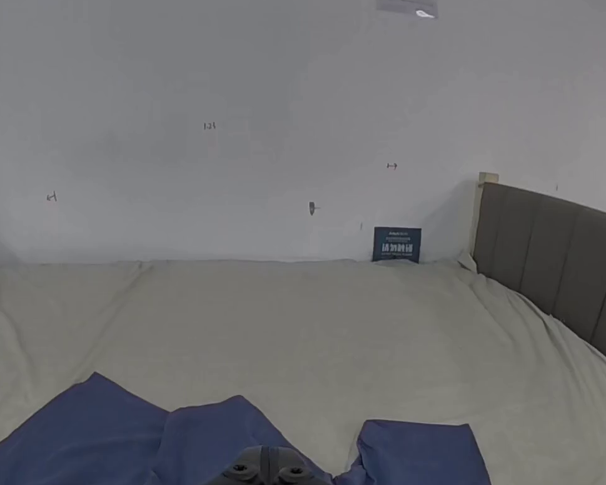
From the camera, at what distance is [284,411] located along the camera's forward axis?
46.6 cm

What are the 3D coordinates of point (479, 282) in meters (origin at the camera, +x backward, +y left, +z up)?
(-0.971, -0.523, -0.102)

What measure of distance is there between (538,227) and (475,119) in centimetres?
53.7

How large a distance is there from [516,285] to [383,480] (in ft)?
2.470

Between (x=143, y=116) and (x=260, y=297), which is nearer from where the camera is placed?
(x=260, y=297)

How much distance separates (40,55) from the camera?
993 mm

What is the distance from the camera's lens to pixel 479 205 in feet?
3.767

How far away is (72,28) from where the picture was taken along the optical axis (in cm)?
98.6

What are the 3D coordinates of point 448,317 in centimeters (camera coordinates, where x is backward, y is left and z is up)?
(-75.8, -33.6, -16.0)

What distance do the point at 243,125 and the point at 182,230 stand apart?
416 millimetres

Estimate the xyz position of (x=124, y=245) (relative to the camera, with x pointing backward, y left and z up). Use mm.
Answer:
(-1196, 653, 4)

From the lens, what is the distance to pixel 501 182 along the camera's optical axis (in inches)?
48.26

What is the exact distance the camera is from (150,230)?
1192mm

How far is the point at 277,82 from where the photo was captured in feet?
3.635

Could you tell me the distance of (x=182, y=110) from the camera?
1.106 m

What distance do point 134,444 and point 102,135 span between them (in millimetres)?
1093

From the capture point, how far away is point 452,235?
4.146ft

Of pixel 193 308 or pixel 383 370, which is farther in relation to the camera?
pixel 193 308

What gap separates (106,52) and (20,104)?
412mm

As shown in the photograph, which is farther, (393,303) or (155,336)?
(393,303)

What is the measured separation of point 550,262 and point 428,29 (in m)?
0.872

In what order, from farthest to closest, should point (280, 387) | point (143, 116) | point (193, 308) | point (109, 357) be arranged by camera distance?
point (143, 116)
point (193, 308)
point (109, 357)
point (280, 387)

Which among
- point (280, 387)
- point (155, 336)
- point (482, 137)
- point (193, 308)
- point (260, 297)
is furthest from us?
point (482, 137)
